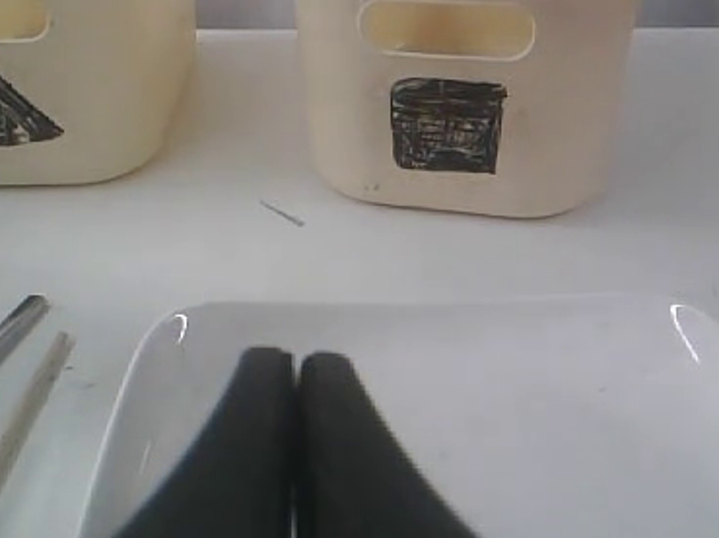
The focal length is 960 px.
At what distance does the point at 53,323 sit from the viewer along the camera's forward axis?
45.3 centimetres

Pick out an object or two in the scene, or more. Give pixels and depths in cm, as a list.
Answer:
- plate (550, 453): 38.4 cm

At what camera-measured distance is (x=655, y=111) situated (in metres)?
0.629

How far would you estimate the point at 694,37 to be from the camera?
0.728 meters

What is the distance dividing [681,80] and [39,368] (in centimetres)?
46.9

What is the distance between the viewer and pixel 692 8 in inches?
31.08

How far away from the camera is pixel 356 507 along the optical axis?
8.4cm

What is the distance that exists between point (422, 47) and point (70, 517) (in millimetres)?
313

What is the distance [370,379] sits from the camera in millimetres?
416

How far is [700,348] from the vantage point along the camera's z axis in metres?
0.428

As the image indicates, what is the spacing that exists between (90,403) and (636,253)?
0.276 meters

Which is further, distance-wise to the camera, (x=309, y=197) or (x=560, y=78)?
(x=309, y=197)

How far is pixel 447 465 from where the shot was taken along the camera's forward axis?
0.380 metres

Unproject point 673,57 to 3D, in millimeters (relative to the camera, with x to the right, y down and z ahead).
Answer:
(226, -154, 699)

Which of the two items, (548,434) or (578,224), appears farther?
(578,224)

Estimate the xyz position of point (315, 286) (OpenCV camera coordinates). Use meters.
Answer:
(-0.022, 0.009, 0.475)

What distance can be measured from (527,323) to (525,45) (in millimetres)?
159

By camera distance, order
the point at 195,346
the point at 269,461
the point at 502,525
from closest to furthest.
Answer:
the point at 269,461, the point at 502,525, the point at 195,346
